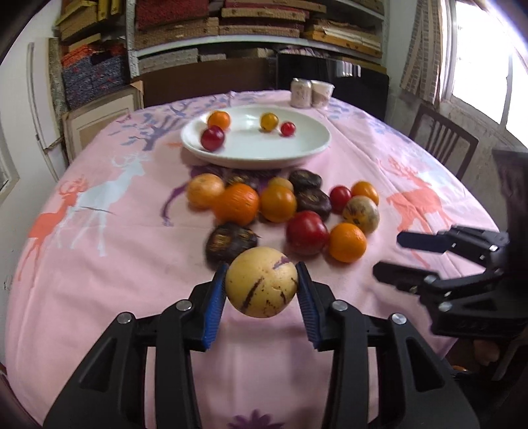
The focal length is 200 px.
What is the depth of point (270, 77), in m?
1.108
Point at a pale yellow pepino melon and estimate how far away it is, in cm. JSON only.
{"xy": [261, 282], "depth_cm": 9.2}
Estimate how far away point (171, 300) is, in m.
0.143
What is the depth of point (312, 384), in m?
0.094
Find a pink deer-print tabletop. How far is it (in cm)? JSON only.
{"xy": [99, 280], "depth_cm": 14.3}
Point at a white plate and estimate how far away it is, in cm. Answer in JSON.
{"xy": [297, 155], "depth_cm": 24.4}
